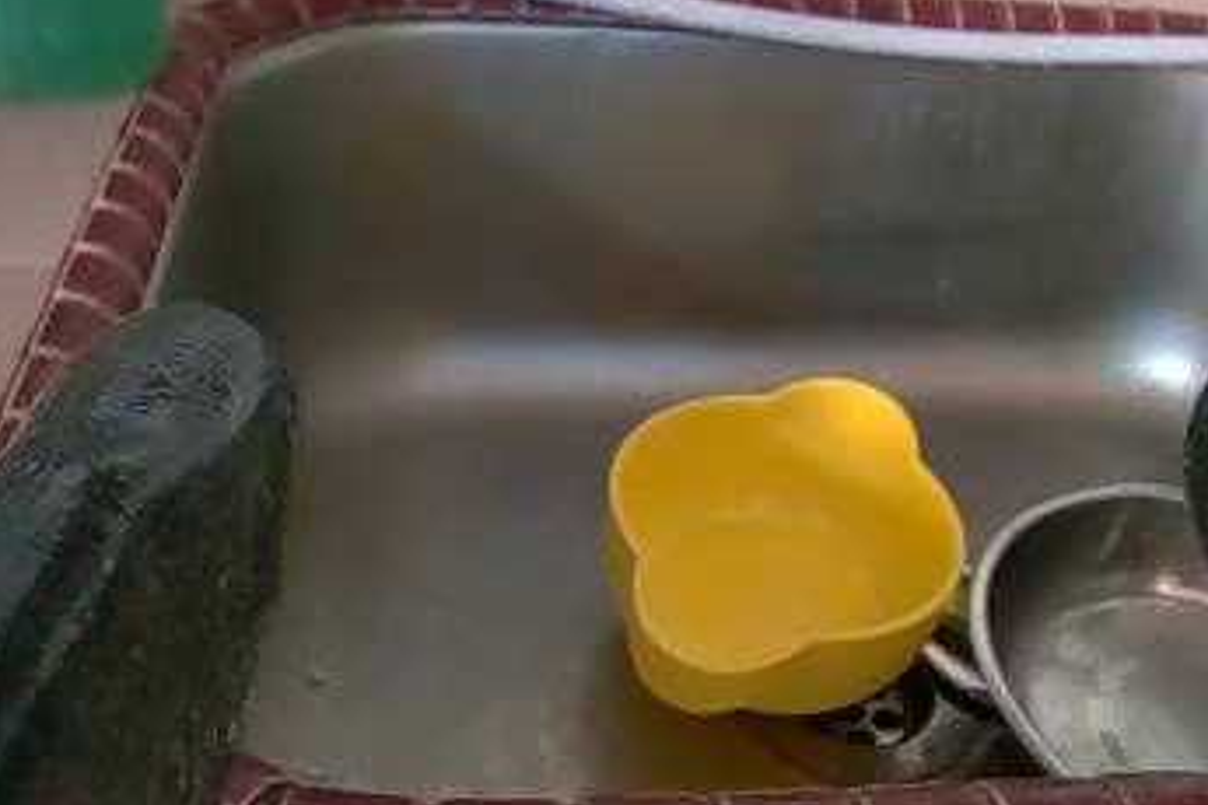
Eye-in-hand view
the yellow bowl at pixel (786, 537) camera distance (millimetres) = 442
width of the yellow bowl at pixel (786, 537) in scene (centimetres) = 10.5
